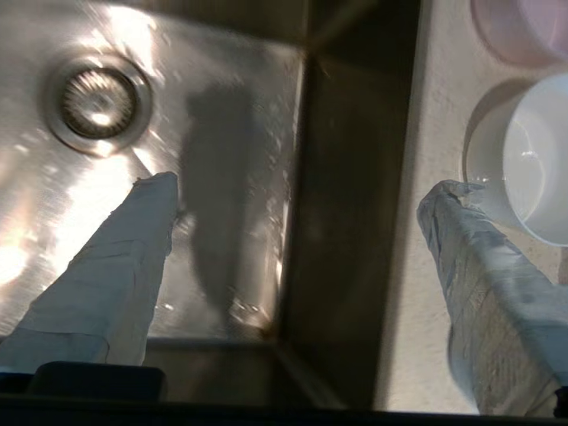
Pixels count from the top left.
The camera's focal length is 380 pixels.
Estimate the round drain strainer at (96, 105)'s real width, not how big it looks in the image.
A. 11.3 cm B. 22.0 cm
A
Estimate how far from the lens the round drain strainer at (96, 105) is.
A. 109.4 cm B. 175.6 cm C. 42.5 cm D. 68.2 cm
C
